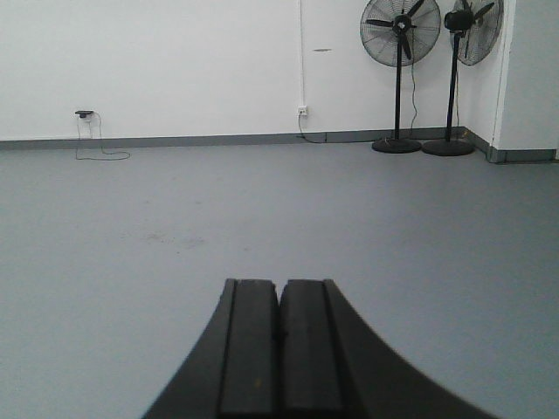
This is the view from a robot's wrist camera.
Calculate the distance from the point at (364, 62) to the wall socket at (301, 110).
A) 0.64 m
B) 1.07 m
A) 0.64 m
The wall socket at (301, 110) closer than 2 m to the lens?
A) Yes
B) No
B) No
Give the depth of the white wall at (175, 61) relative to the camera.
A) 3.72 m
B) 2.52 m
A) 3.72 m
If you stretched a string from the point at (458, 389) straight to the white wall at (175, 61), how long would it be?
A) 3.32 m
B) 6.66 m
A) 3.32 m
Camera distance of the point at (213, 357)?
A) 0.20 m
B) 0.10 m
B) 0.10 m
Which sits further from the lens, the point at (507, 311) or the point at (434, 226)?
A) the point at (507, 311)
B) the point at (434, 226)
B) the point at (434, 226)
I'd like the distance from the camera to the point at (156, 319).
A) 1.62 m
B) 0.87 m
A) 1.62 m
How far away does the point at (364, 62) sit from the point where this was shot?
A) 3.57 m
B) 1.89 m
A) 3.57 m
